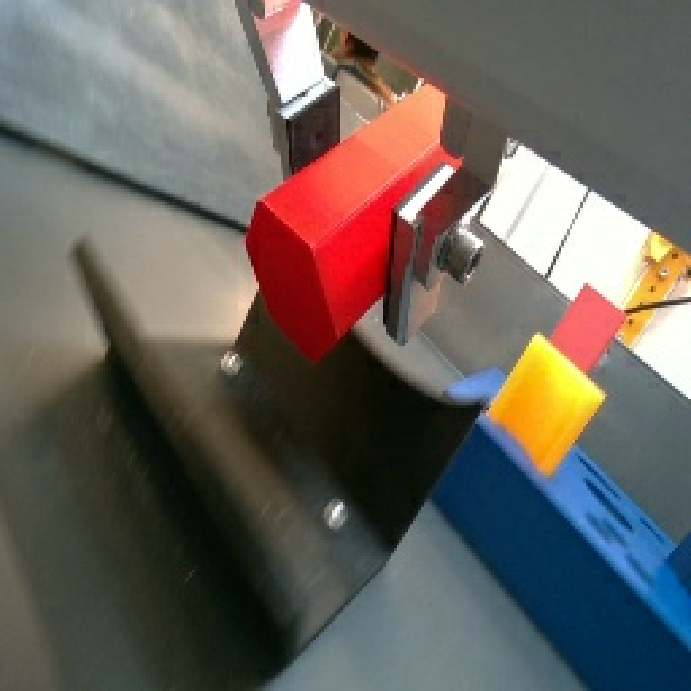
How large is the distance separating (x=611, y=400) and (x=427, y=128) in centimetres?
50.5

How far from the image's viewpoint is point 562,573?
0.233 m

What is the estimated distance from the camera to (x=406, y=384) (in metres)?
0.186

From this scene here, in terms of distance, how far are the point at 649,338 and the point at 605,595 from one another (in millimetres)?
442

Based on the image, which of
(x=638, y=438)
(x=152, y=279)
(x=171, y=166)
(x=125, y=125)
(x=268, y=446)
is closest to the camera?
(x=268, y=446)

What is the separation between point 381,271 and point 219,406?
100 mm

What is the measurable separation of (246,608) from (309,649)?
0.078ft

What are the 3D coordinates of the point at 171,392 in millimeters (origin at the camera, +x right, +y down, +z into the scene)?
(-48, 10, 122)

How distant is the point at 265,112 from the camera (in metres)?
0.461

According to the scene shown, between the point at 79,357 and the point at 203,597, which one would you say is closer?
the point at 203,597

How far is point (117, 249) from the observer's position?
0.794 ft

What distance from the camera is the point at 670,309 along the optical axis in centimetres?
54.8

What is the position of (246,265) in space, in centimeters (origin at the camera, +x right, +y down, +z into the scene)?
(-7.7, -5.1, 35.8)

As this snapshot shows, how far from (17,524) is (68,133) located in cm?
23.4

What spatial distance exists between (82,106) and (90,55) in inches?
1.27

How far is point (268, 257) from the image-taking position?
11.7 cm

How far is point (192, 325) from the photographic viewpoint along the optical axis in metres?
0.235

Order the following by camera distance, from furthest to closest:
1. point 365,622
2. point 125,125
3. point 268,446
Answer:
point 125,125
point 268,446
point 365,622

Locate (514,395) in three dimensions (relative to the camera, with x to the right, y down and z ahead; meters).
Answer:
(0.114, 0.024, 0.272)

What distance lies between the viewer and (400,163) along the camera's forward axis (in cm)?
12.0

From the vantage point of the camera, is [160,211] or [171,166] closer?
[160,211]

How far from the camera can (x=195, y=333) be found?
0.232m

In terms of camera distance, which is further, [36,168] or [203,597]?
[36,168]
